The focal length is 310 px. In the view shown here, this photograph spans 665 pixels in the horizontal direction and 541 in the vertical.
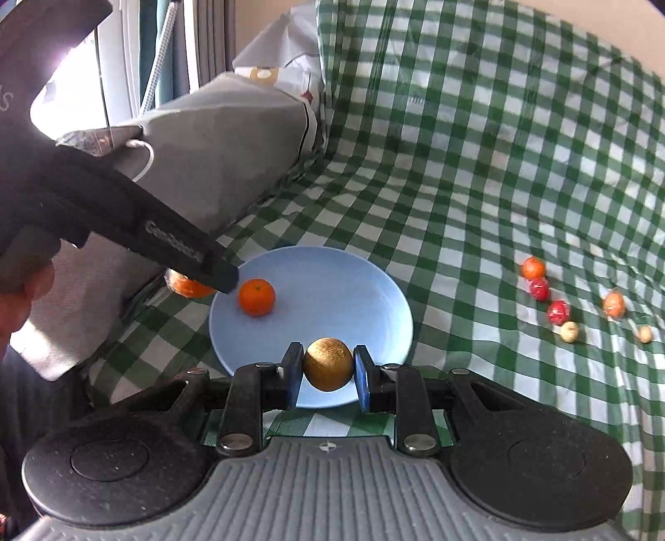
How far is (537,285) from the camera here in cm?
34.9

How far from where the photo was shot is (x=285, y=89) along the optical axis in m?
0.484

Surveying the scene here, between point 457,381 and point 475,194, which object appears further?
point 475,194

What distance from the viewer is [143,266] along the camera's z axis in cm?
28.8

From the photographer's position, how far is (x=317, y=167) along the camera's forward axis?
558 mm

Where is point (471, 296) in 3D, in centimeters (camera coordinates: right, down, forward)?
(17.4, 2.2, 35.7)

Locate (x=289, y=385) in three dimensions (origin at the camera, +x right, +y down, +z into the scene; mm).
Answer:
(-13, 33, 94)

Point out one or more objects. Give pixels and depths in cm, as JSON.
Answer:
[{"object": "blue plate", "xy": [332, 266], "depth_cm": 35.5}, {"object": "brown fruit", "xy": [328, 364], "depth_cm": 12.1}]

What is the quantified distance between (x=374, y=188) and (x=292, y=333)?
325 millimetres

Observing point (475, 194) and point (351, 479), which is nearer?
point (351, 479)

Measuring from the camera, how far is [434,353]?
0.295 metres

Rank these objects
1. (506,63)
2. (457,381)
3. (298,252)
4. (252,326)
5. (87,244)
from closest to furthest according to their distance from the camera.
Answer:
1. (457,381)
2. (87,244)
3. (252,326)
4. (298,252)
5. (506,63)

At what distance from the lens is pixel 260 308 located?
301 mm

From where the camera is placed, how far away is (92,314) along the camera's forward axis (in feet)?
0.731

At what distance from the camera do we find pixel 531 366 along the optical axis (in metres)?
0.284

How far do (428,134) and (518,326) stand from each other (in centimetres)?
38.6

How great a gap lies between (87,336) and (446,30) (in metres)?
0.702

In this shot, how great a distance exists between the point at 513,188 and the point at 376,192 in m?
0.273
